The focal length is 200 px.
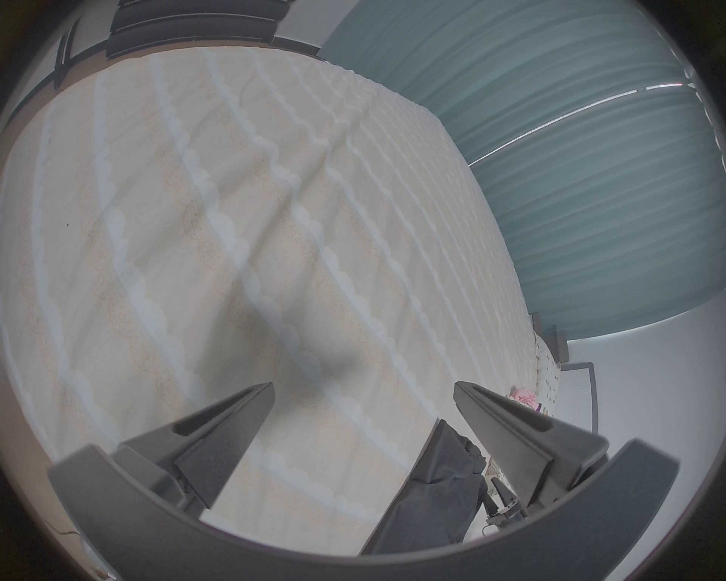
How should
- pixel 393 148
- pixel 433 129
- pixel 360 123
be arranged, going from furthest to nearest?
pixel 433 129 > pixel 393 148 > pixel 360 123

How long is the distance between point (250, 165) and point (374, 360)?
0.225m

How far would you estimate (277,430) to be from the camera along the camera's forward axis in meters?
0.120

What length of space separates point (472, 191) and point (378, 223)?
2.268 feet

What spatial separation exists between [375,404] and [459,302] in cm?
25.3

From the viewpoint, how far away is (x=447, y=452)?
0.710ft

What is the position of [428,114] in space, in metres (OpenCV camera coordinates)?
(0.315, -0.823, 0.695)

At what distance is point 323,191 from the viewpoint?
0.196 meters

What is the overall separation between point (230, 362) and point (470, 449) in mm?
368

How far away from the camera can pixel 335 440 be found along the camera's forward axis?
14.5 centimetres

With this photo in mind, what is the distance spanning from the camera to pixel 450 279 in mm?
338

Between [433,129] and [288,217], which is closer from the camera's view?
[288,217]

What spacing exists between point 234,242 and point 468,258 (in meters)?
0.458

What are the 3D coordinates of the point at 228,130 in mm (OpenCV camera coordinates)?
(-136, -163, 140)

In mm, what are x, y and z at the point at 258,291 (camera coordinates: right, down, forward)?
(-78, 1, 137)

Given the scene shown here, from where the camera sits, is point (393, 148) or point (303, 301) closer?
point (303, 301)

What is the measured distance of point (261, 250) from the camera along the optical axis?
0.472ft

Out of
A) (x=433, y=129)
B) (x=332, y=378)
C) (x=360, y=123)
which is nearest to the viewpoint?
(x=332, y=378)

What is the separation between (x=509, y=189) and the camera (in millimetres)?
1013

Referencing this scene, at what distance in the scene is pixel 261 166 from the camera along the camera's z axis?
156mm

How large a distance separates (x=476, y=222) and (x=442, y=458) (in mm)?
649

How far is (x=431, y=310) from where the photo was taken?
0.276 metres
